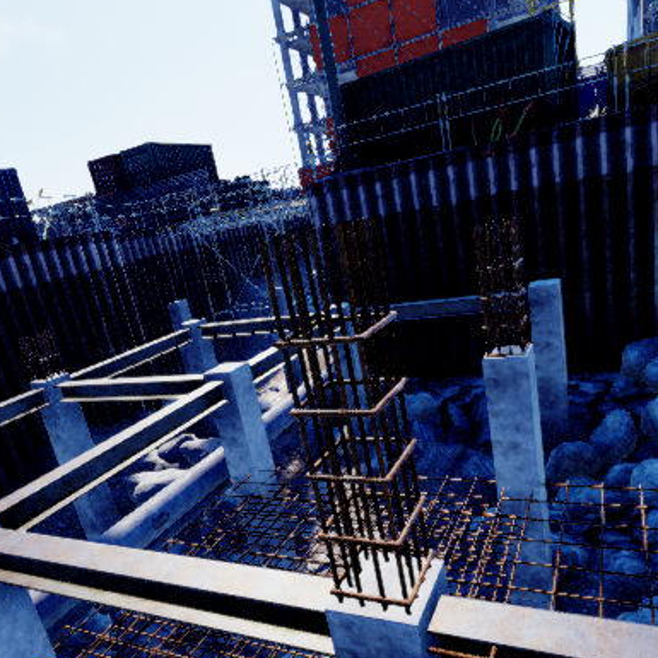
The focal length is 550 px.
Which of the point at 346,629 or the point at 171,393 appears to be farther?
the point at 171,393

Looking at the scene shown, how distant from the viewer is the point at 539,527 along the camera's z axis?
7.84 m

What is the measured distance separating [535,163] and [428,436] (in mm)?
7169

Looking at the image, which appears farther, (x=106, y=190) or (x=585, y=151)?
(x=106, y=190)

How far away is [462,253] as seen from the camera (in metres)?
14.8

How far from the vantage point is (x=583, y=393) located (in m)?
13.2

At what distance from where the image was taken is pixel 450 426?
14116 mm

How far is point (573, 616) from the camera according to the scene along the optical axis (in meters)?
3.02

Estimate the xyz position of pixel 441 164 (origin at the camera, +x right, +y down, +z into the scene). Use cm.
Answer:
(292, -417, 1457)

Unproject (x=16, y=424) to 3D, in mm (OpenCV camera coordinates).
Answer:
(-9199, 2869, 15972)

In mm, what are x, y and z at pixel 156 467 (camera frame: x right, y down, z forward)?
(-5327, 4323, 16606)

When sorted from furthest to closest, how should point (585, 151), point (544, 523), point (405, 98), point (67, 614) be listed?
point (405, 98), point (585, 151), point (67, 614), point (544, 523)

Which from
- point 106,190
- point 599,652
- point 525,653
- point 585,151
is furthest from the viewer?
point 106,190

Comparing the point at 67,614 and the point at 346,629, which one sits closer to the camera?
the point at 346,629

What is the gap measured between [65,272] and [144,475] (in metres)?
7.52

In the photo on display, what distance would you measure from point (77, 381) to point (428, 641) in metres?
10.8

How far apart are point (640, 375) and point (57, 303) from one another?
1682 cm

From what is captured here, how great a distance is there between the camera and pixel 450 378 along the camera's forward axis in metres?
15.9

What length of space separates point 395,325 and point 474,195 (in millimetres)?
4203

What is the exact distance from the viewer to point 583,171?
515 inches

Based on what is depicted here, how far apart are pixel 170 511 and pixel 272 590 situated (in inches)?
303

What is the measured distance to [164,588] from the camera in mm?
4358

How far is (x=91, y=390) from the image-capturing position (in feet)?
38.7
